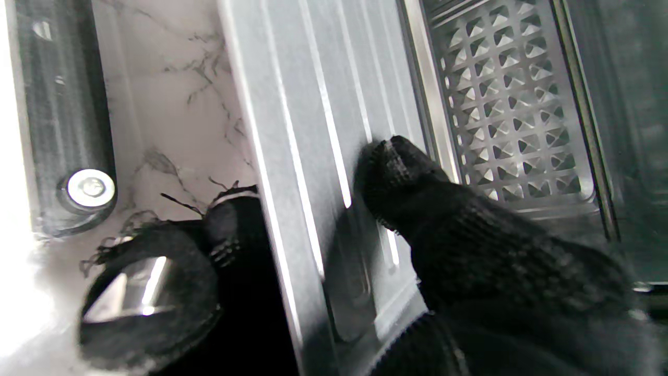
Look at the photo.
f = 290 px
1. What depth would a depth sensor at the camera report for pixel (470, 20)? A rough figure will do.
Pixel (470, 20) sits 279 mm from the camera.
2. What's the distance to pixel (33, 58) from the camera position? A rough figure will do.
The distance between the lens and pixel (33, 58) is 78 mm.
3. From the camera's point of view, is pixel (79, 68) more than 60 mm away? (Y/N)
Y.
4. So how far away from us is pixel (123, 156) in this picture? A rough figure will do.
Judging by eye, pixel (123, 156) is 112 mm from the camera.
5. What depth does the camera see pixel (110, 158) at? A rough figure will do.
The camera depth at pixel (110, 158) is 98 mm.
